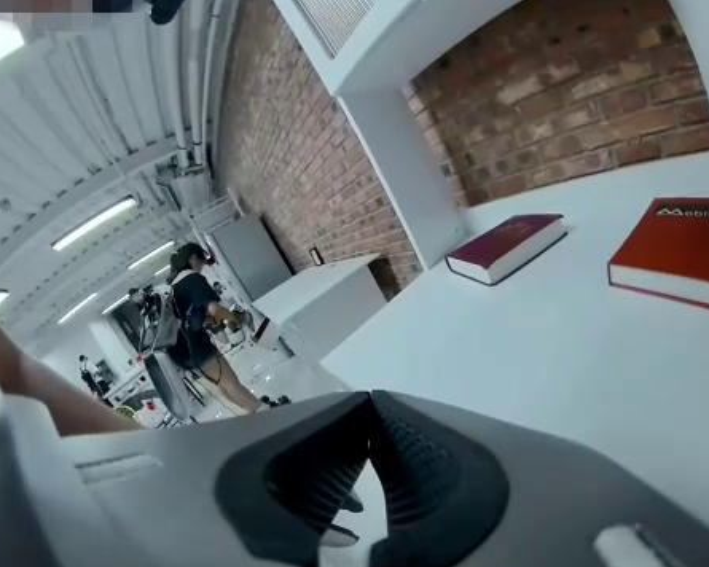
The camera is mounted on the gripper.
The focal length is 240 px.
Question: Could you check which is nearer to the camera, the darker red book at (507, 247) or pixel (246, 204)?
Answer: darker red book at (507, 247)

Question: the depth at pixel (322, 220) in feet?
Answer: 4.9

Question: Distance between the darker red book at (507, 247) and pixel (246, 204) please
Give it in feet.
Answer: 9.1

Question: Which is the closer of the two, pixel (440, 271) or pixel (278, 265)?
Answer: pixel (440, 271)

